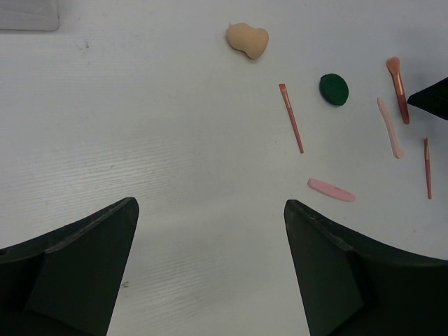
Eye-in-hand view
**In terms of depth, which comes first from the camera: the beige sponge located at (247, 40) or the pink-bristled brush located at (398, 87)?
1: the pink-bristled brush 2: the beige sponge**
2: the beige sponge

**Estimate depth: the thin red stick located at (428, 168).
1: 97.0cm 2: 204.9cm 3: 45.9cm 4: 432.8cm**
3: 45.9cm

